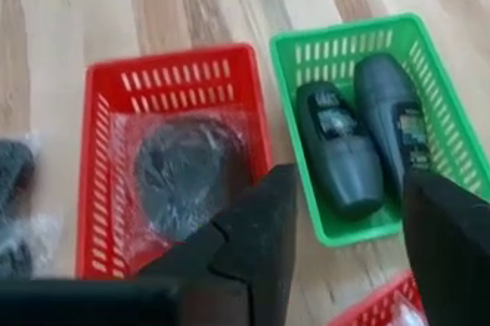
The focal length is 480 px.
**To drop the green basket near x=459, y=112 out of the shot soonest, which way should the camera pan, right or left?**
left

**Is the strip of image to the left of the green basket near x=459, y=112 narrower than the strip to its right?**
no

